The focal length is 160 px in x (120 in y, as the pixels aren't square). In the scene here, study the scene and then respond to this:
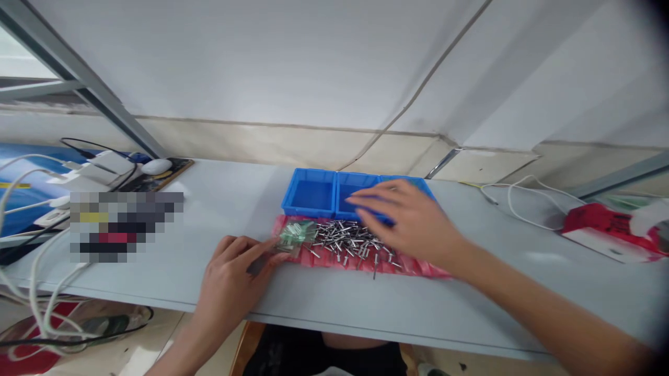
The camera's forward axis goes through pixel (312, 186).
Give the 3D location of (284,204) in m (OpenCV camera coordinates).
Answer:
(-0.052, 0.045, 0.309)

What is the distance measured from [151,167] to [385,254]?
1.857ft

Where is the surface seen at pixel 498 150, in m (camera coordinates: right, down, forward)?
(0.421, -0.108, 0.374)

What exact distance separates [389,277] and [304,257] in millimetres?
135

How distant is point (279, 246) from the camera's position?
0.271 m

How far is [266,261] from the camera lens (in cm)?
23.6

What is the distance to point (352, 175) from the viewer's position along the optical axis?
1.273 ft

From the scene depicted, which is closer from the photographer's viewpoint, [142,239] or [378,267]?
[378,267]

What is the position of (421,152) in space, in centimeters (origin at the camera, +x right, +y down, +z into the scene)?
(31.7, -13.1, 48.1)

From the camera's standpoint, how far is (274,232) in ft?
0.968

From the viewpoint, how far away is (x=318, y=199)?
384mm

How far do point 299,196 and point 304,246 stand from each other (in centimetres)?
15.1

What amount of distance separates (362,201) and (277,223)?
17.6cm

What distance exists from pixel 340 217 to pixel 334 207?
0.101 ft

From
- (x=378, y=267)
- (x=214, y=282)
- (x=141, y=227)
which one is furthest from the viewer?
(x=141, y=227)

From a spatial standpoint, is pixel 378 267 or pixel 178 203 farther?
pixel 178 203

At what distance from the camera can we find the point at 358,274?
252 mm

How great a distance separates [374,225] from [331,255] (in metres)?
0.108

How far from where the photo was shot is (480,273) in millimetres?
163

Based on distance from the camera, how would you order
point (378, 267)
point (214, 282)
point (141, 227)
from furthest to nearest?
point (141, 227), point (378, 267), point (214, 282)

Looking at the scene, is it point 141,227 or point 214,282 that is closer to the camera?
point 214,282

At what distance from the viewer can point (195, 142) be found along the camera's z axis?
0.535 meters

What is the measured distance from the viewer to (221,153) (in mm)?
555
